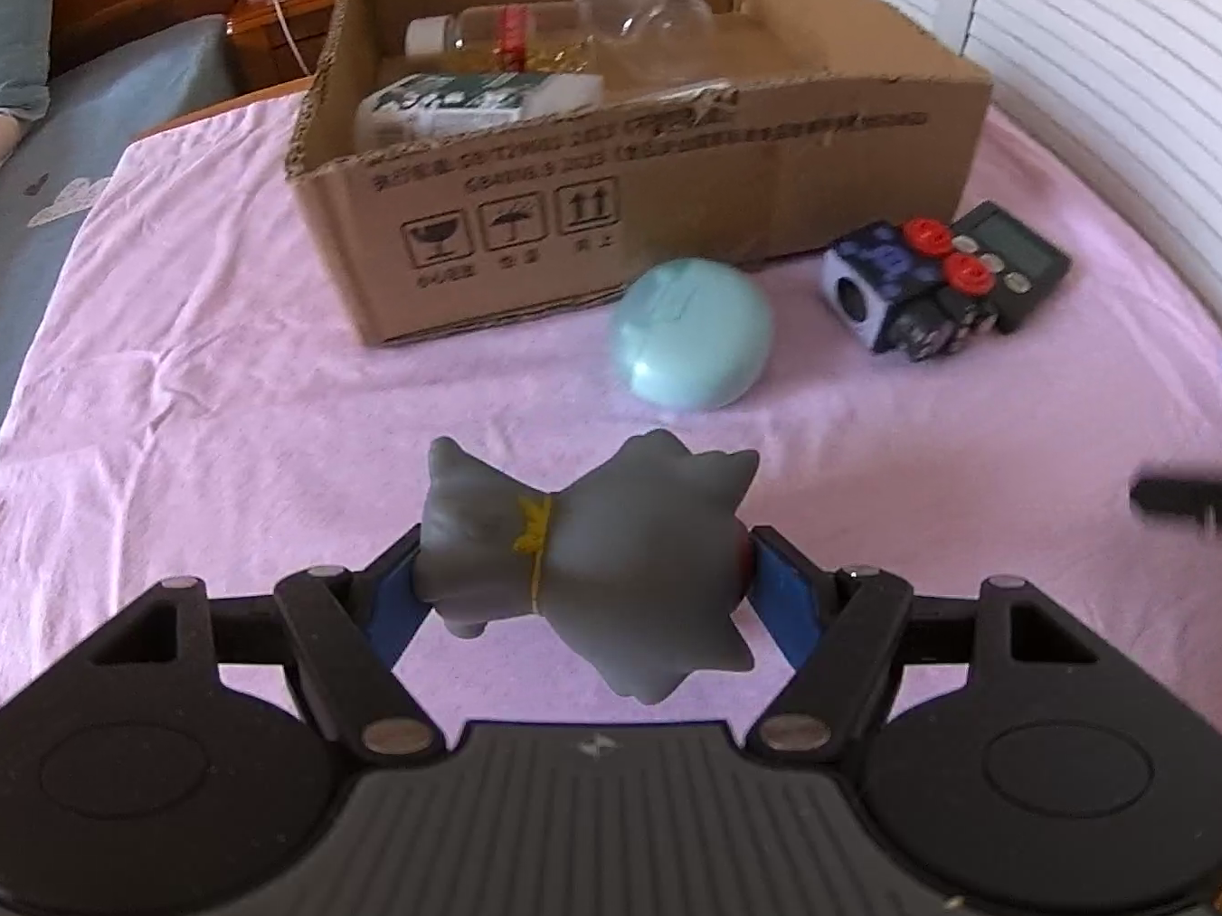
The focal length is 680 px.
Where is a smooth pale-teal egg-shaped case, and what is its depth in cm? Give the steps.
Location: (695, 345)
Opposite edges: (611, 335), (772, 335)
Size in pixels = 772 - 611 = 161 px
Actual size ≈ 5.1 cm
Depth = focal length × actual size / size in pixels = 680 × 5.1 / 161 = 21.5 cm
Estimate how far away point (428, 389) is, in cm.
22.1
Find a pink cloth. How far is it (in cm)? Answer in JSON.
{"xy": [242, 404], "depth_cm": 22.1}
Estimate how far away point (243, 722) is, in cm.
5.8
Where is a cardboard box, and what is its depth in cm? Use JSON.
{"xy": [658, 196], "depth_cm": 21.3}
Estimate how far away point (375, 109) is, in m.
0.217
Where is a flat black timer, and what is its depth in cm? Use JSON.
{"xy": [1011, 264], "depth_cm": 24.2}
